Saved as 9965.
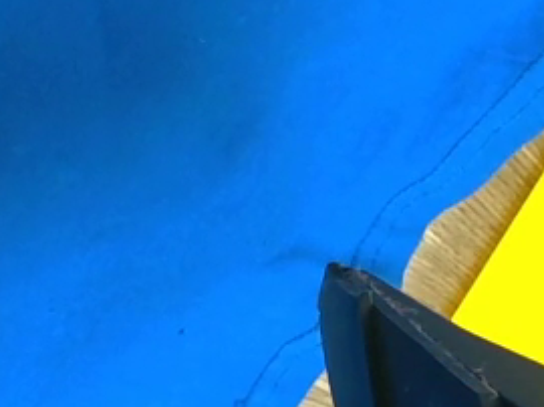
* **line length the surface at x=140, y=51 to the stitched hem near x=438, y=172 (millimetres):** 94
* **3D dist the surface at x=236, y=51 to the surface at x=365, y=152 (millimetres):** 49
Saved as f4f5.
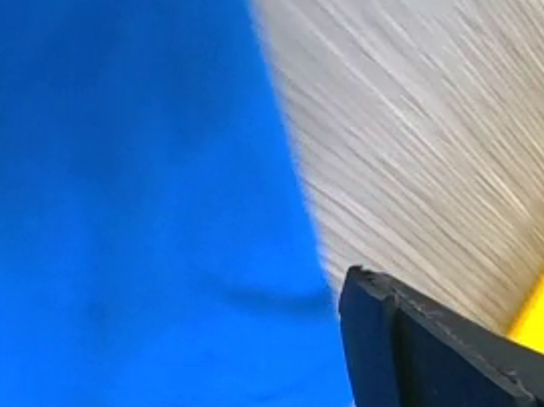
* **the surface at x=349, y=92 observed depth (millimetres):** 224
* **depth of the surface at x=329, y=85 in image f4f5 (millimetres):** 220
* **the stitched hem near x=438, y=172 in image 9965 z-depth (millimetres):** 216
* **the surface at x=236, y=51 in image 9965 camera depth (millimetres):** 169
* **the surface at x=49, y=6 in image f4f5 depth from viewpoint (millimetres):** 169
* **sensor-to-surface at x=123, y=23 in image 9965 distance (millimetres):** 152
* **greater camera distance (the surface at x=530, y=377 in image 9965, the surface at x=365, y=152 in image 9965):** surface at x=365, y=152 in image 9965
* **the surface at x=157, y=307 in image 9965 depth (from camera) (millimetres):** 190
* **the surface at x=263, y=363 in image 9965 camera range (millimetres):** 219
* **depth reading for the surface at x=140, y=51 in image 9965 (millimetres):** 157
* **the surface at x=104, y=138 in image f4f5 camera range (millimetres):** 188
